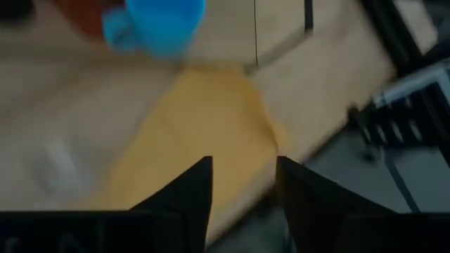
1. If you read the photo like a line of Hebrew text, does the bright blue plastic mug come after or before the middle?
A. after B. before
A
2. Is the bright blue plastic mug inside a full-height crop that spans from the image's left edge to the gripper?
A. no B. yes
B
